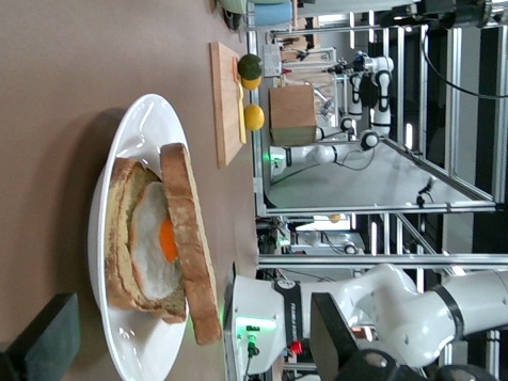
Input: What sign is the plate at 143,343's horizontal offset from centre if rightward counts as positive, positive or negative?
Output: negative
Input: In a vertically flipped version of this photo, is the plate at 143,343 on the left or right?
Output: left
